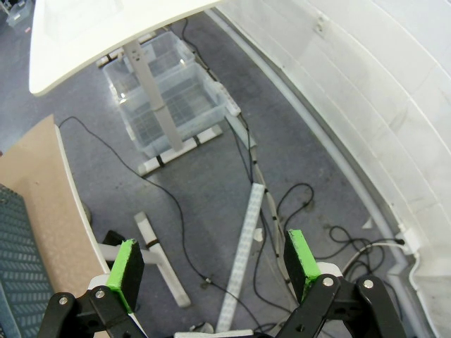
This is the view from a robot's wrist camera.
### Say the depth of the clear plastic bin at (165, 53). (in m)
1.578

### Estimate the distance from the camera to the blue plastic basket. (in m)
0.279

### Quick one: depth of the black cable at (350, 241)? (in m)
1.158

